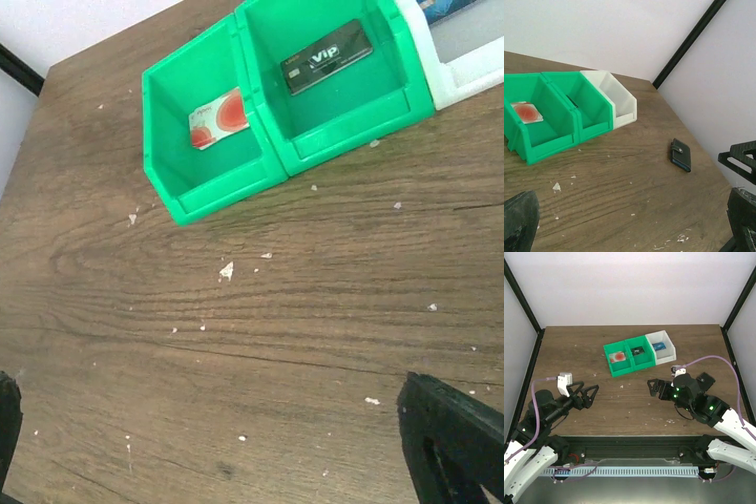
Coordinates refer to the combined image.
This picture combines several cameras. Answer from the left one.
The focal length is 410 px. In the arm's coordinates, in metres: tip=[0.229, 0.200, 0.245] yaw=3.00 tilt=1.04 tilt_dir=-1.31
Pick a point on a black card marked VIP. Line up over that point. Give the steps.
Black card marked VIP: at (326, 56)
Going straight down, the gripper lands at: (405, 440)
Error right in the picture ≈ 0.002 m
Error up in the picture ≈ 0.353 m
Picture right, in the arm's axes = (cos(yaw), sin(yaw)) = (cos(3.00), sin(3.00)) = (-0.990, 0.141)
Picture up, in the arm's axes = (-sin(yaw), cos(yaw)) = (-0.141, -0.990)
Move = error right × picture right + error up × picture up = 0.002 × (-0.990, 0.141) + 0.353 × (-0.141, -0.990) = (-0.052, -0.349) m
Target = tip + move = (0.229, 0.200) + (-0.052, -0.349) = (0.177, -0.149) m
Distance to move = √((-0.052)² + (-0.349)²) = 0.353 m
Lined up before moving (within 0.02 m)? 0.353 ≥ 0.02, so no
